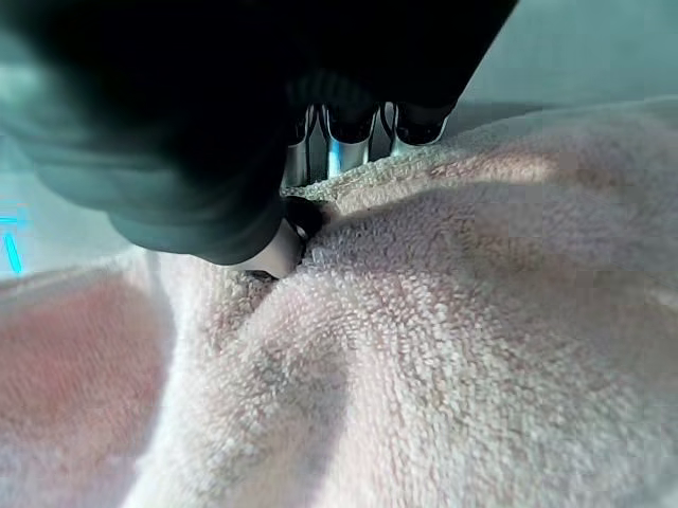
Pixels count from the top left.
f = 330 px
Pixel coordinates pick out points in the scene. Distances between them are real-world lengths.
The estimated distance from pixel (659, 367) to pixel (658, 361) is 2 mm.
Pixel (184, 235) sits 68 mm from the camera.
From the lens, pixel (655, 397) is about 83 mm away.
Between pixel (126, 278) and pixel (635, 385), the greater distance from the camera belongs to pixel (126, 278).
